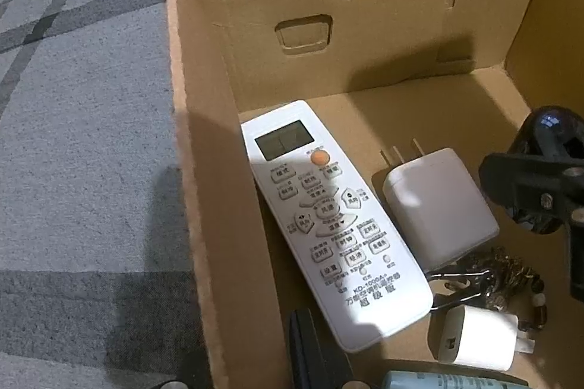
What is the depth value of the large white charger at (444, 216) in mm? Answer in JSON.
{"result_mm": 154}
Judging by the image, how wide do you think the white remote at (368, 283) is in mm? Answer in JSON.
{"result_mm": 47}
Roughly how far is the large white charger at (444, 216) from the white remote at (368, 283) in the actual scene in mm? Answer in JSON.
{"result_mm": 49}
